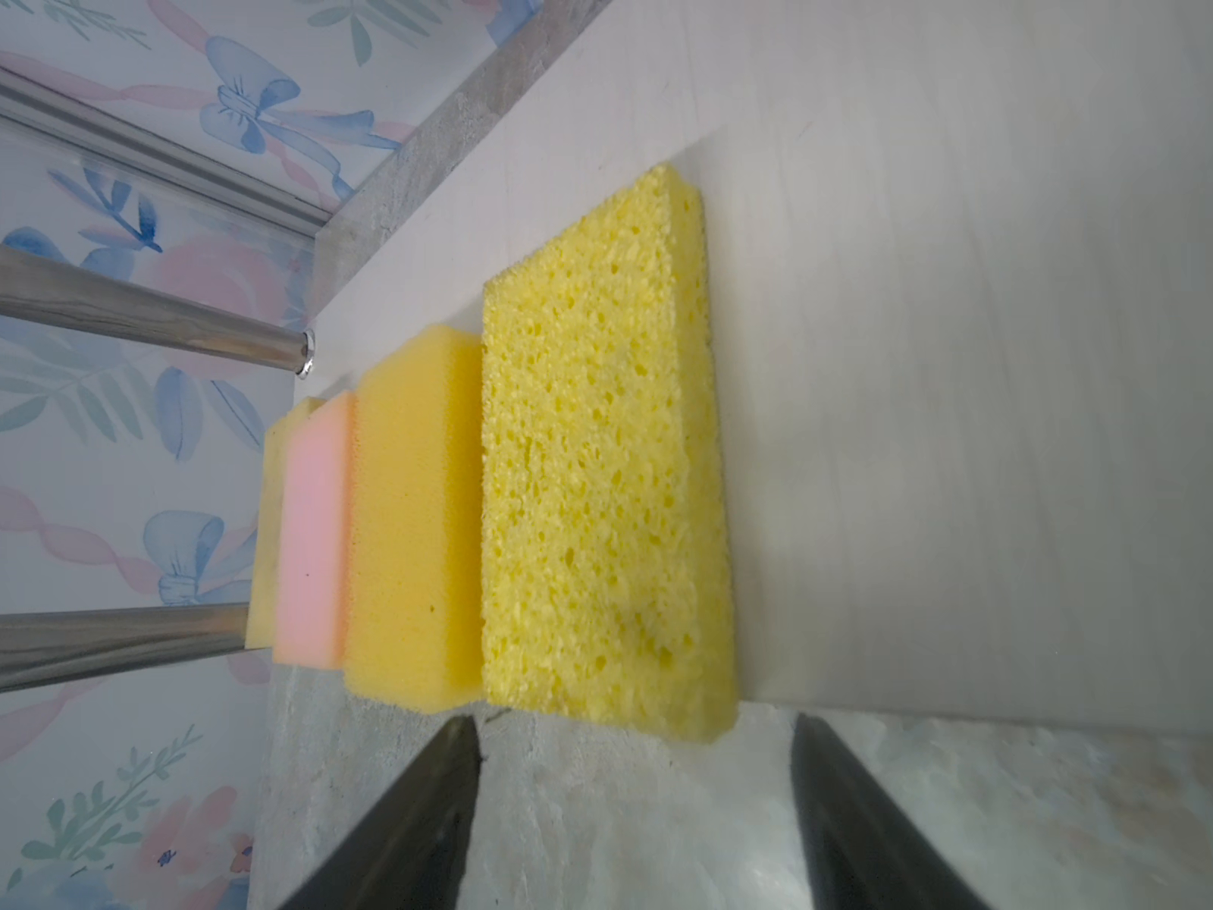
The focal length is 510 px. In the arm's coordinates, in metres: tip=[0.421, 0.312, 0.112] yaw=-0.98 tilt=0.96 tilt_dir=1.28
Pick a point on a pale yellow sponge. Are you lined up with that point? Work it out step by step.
Pale yellow sponge: at (608, 579)
Spot straight below the gripper: (670, 730)
Gap right in the picture ≈ -0.017 m
Gap up in the picture ≈ 0.028 m
Picture right, in the arm's axes = (cos(yaw), sin(yaw)) = (cos(-0.98), sin(-0.98)) = (0.557, -0.830)
Picture up, in the arm's axes = (-sin(yaw), cos(yaw)) = (0.830, 0.557)
Move = gap right × picture right + gap up × picture up = -0.017 × (0.557, -0.830) + 0.028 × (0.830, 0.557) = (0.014, 0.030) m
Target = tip + move = (0.421, 0.312) + (0.014, 0.030) = (0.435, 0.342) m
Distance to move = √(0.014² + 0.030²) = 0.033 m
Lined up (within 0.02 m)? 0.033 ≥ 0.02, so no
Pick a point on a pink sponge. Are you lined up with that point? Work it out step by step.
Pink sponge: at (320, 447)
Spot straight below the gripper: (670, 730)
Gap right in the picture ≈ -0.166 m
Gap up in the picture ≈ 0.079 m
Picture right, in the arm's axes = (cos(yaw), sin(yaw)) = (cos(-0.98), sin(-0.98)) = (0.557, -0.830)
Picture up, in the arm's axes = (-sin(yaw), cos(yaw)) = (0.830, 0.557)
Move = gap right × picture right + gap up × picture up = -0.166 × (0.557, -0.830) + 0.079 × (0.830, 0.557) = (-0.027, 0.182) m
Target = tip + move = (0.421, 0.312) + (-0.027, 0.182) = (0.394, 0.494) m
Distance to move = √((-0.027)² + 0.182²) = 0.184 m
Lined up (within 0.02 m)? 0.184 ≥ 0.02, so no
